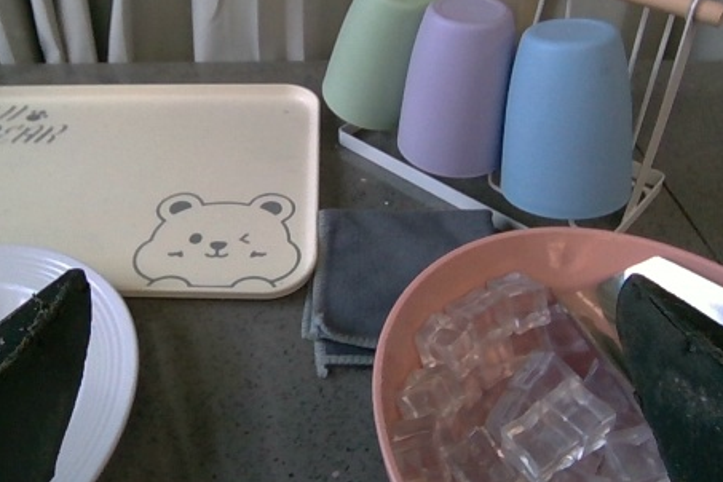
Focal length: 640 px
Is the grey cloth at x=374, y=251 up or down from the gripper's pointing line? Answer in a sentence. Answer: In the gripper's frame, pointing straight at the grey cloth at x=374, y=251 requires the gripper to move down.
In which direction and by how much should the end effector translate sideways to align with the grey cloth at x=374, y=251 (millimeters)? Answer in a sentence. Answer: The off-center distance of the grey cloth at x=374, y=251 from the gripper centerline is 39 mm to the right.
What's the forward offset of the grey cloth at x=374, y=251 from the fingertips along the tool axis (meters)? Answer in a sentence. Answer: Projected onto the approach axis, the distance from the fingertips to the grey cloth at x=374, y=251 comes to 0.257 m.
